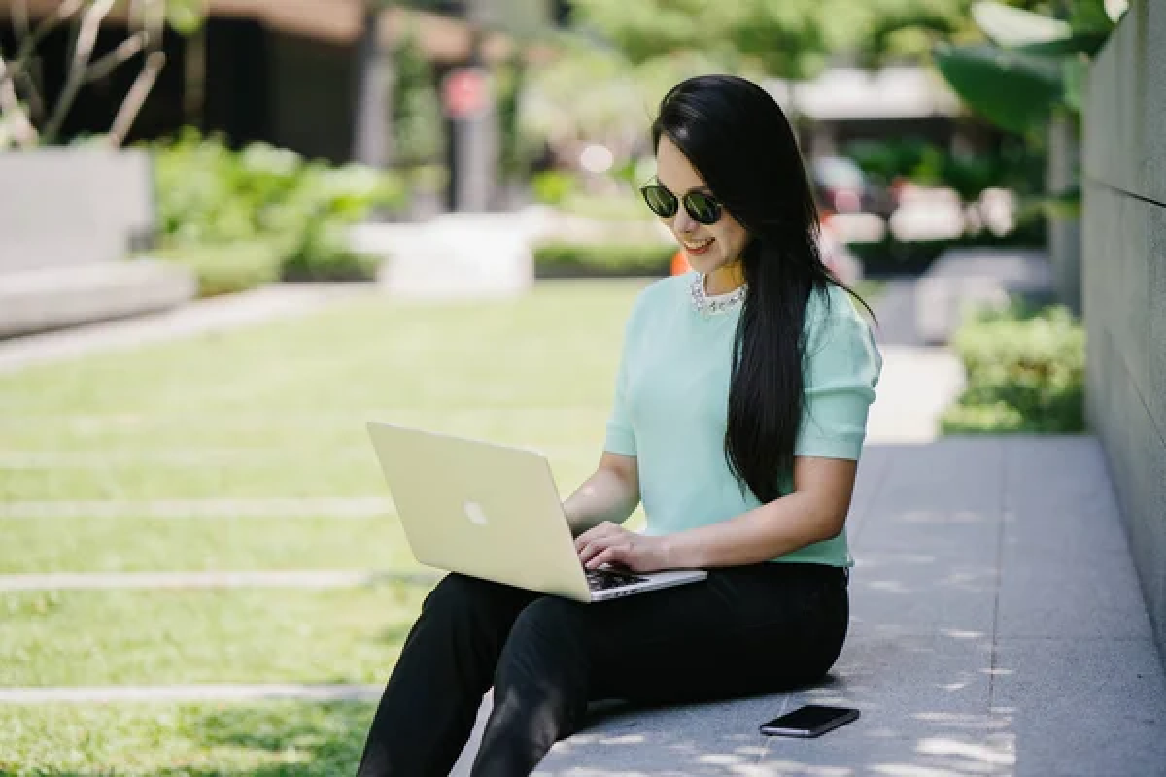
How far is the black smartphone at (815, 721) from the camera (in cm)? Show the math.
Opposite edges: (767, 721), (853, 721)
Physical span parallel to the image plane ≈ 17.1 cm
Span in the image = 853 − 767 = 86 px
Focal length ≈ 1870 px
Distance = focal length × physical span / span in the image = 1870 × 17.1 / 86 = 371.8 cm
